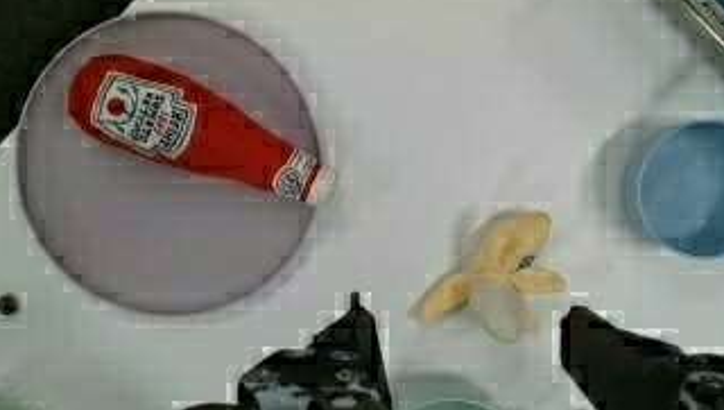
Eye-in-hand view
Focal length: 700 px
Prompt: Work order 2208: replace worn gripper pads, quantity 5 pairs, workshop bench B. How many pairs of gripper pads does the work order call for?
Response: The work order calls for 5 pairs of gripper pads.

Prompt: Is it the case that the surface at (143, 41) lies farther from the camera than the surface at (688, 379)?
Response: Yes

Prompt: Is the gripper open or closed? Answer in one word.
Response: Open

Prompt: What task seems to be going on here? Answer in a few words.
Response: Picking up the peeled banana toy

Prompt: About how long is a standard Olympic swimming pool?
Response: 50 metres

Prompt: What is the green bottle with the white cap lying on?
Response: The bottle is red; it's on a plate.

